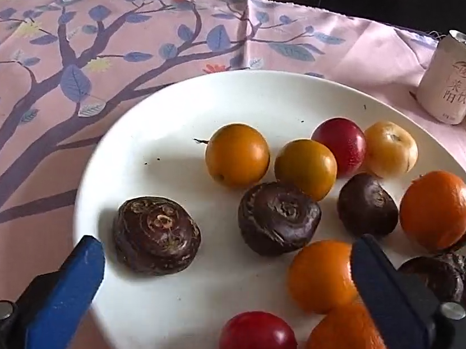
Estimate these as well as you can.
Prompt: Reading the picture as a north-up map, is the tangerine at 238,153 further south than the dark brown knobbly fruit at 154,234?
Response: No.

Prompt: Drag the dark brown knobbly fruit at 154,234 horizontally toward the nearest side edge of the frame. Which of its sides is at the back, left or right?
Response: Right.

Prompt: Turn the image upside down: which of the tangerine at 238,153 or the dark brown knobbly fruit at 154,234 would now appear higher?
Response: The dark brown knobbly fruit.

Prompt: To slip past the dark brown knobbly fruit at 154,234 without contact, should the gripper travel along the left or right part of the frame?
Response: Right.

